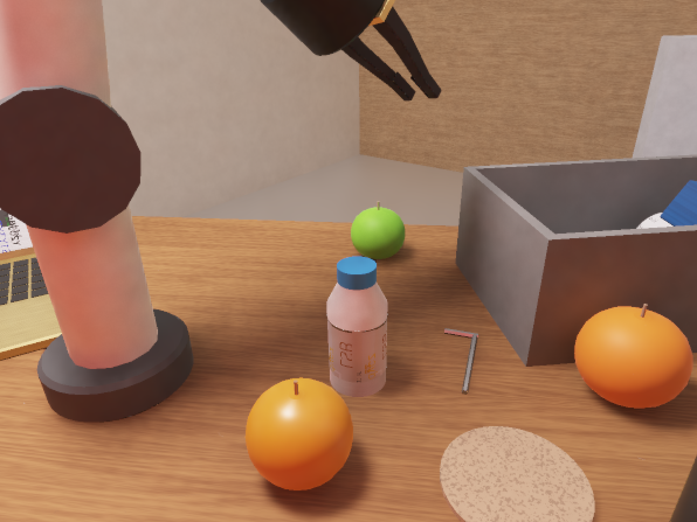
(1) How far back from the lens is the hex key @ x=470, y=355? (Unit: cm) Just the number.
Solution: 43.8
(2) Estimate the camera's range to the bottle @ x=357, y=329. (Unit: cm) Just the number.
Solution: 37.1
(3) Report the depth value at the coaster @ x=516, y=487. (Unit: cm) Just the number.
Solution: 31.8
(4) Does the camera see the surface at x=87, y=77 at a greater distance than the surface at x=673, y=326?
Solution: No
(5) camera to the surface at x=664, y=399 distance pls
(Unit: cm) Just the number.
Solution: 35.7
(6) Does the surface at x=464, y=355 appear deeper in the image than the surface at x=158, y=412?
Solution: Yes
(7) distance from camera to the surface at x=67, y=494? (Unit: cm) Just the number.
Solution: 32.1
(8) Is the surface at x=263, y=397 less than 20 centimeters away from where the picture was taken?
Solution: No
